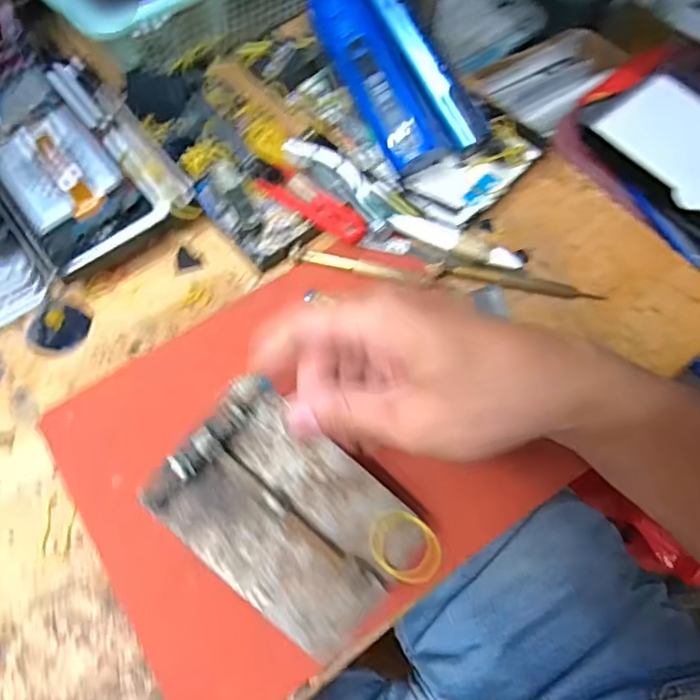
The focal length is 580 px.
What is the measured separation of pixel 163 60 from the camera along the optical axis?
1.367 feet

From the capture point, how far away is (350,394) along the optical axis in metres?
0.258

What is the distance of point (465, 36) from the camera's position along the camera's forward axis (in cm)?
58.3

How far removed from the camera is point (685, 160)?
421 millimetres

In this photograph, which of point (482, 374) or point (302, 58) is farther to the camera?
point (302, 58)

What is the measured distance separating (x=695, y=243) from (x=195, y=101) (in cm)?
37.1

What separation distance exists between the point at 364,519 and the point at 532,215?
9.42 inches

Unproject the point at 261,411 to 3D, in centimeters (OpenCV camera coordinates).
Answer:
(-4.4, 3.0, 28.1)

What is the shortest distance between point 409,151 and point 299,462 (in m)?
0.225

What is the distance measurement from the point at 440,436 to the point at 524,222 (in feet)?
0.708

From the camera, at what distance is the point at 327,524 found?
0.897 feet

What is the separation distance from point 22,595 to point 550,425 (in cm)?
28.1

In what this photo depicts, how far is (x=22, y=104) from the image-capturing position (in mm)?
381

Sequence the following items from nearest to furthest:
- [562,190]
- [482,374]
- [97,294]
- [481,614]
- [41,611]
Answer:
[482,374]
[41,611]
[97,294]
[562,190]
[481,614]

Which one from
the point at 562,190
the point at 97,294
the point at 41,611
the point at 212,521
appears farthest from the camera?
the point at 562,190

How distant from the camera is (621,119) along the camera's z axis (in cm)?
43.9

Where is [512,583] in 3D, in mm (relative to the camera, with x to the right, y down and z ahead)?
(131, 189, 467)

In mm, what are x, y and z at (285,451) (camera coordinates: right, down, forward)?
(-31, 49, 278)

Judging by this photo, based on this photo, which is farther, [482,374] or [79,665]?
[79,665]

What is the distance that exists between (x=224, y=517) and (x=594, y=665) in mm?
314

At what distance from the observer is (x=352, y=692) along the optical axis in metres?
0.474

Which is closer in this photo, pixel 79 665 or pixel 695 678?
pixel 79 665

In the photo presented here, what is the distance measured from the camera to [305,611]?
26.2 cm
